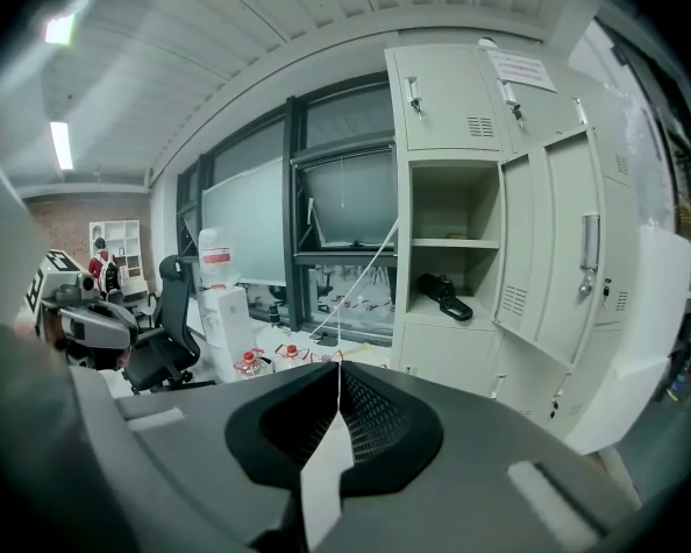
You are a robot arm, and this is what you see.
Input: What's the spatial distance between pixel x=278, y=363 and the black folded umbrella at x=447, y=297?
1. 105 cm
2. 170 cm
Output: 1. 105 cm
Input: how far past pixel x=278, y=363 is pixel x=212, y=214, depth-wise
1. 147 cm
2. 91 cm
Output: 2. 91 cm
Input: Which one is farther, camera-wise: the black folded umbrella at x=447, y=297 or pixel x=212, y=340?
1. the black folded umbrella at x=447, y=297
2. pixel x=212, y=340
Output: 2. pixel x=212, y=340
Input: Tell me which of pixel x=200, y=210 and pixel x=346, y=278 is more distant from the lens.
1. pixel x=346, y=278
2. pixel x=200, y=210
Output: 2. pixel x=200, y=210
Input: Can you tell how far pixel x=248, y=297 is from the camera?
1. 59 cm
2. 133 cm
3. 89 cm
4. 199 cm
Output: 4. 199 cm
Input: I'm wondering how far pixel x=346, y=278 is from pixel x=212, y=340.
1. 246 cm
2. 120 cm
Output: 2. 120 cm
